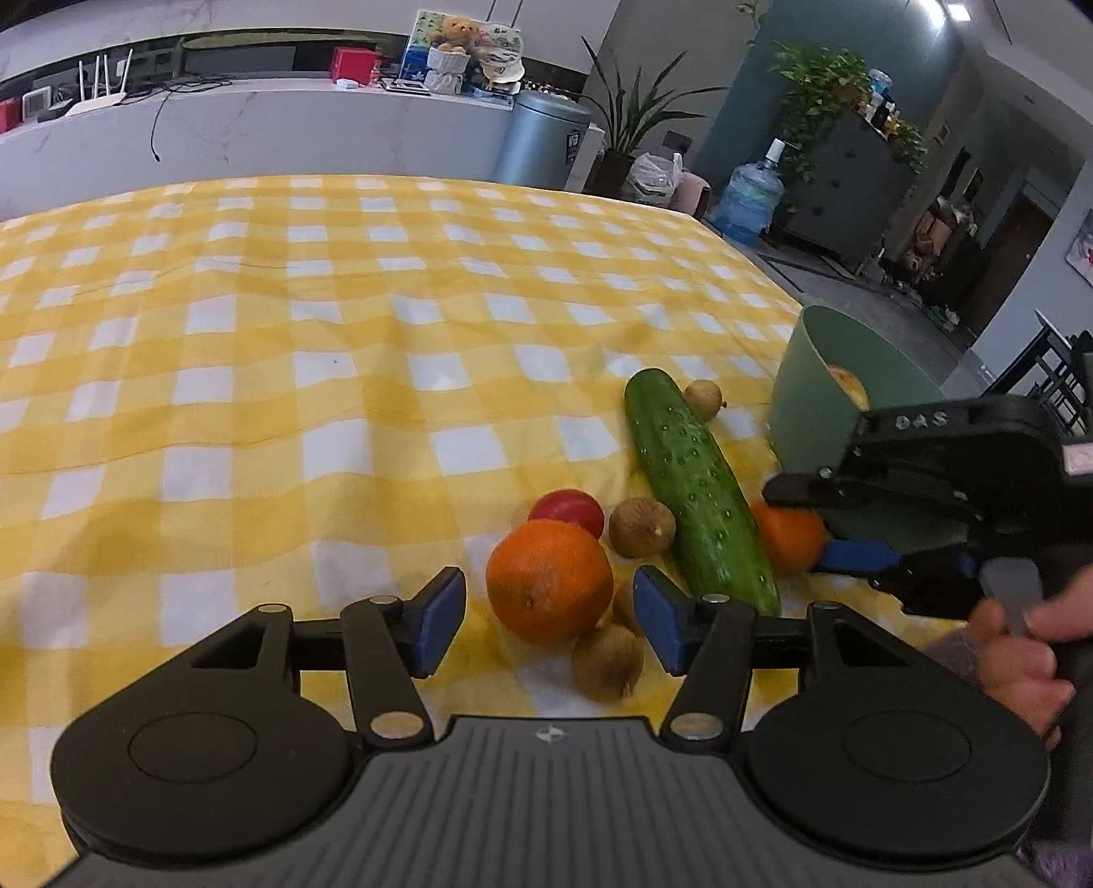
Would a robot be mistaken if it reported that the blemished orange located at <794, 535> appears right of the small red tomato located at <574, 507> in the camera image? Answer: No
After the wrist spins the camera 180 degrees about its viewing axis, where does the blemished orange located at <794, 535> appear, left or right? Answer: Left
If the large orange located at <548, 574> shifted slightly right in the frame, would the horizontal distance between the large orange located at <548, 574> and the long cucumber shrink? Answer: Yes
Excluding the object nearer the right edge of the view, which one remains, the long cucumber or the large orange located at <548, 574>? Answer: The large orange
